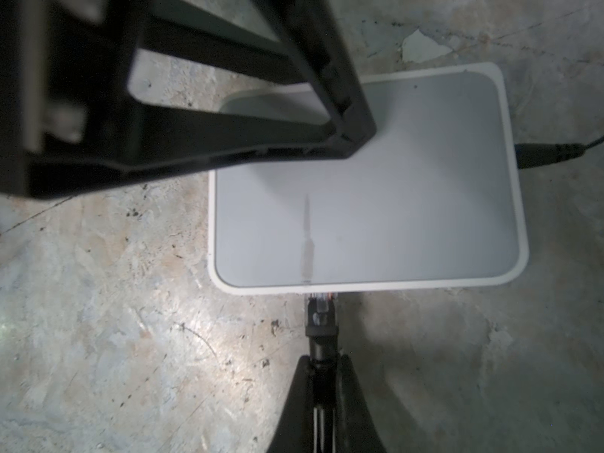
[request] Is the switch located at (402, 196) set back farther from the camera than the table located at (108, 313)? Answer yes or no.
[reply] no
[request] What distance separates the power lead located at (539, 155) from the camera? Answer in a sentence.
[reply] Its depth is about 8.9 cm.
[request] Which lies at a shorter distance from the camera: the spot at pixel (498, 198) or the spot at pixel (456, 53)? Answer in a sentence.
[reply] That would be the spot at pixel (498, 198).
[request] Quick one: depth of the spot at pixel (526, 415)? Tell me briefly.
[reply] About 8.5 cm.
